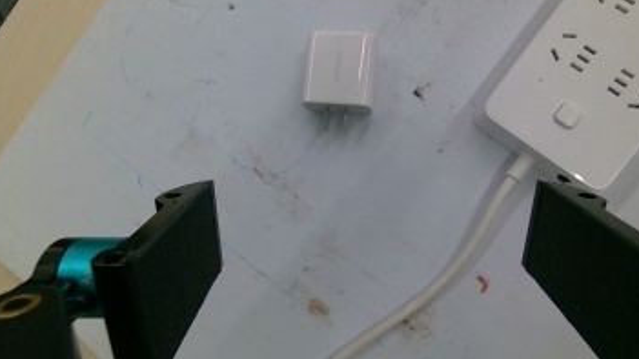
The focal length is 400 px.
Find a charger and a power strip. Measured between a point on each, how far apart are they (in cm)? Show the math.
Charger: pixel (337, 88), depth ≈ 25.3 cm
Power strip: pixel (621, 48), depth ≈ 23.1 cm
Offset across the image ≈ 16.8 cm
Depth offset = 25.3 - 23.1 = 2.2 cm
Distance = √(offset across the image² + depth offset²) = √(16.8² + 2.2²) = 16.9 cm
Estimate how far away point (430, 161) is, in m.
0.270
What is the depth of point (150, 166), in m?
0.299
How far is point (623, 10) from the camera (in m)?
0.234
